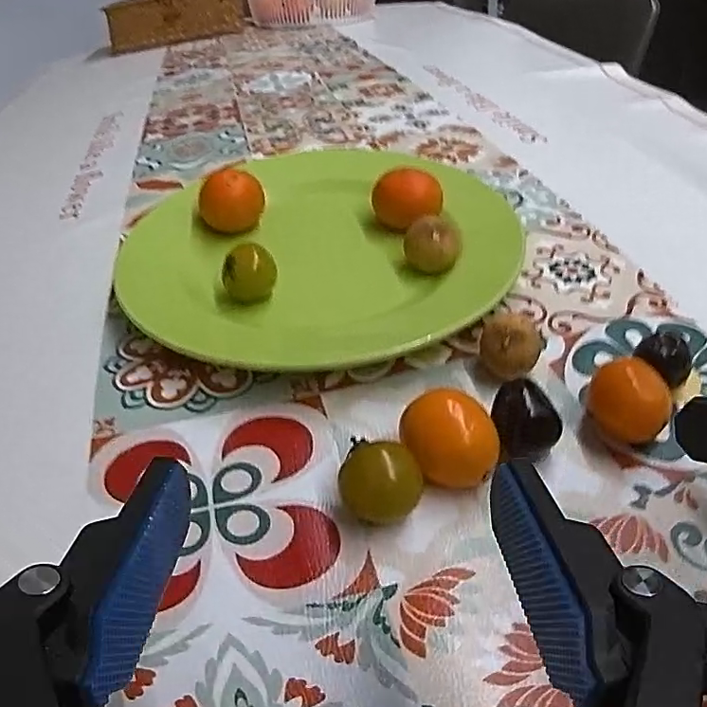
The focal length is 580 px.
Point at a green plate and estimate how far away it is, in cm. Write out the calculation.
Position in the image: (349, 304)
Opposite edges: (115, 267), (523, 253)
Size in the image = √((523 - 115)² + (267 - 253)²) = 408 px
Actual size ≈ 21.0 cm
Depth = focal length × actual size / size in the image = 580 × 21.0 / 408 = 29.9 cm
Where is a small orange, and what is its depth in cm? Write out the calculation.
Position in the image: (449, 433)
Opposite edges: (421, 393), (480, 480)
Size in the image = √((480 - 421)² + (480 - 393)²) = 105 px
Actual size ≈ 3.6 cm
Depth = focal length × actual size / size in the image = 580 × 3.6 / 105 = 19.9 cm
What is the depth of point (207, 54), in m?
0.83
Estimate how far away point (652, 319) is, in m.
0.26
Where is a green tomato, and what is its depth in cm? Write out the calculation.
Position in the image: (249, 275)
Opposite edges: (244, 302), (254, 243)
Size in the image = √((254 - 244)² + (302 - 243)²) = 60 px
Actual size ≈ 2.9 cm
Depth = focal length × actual size / size in the image = 580 × 2.9 / 60 = 28.0 cm
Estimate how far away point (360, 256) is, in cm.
31.2
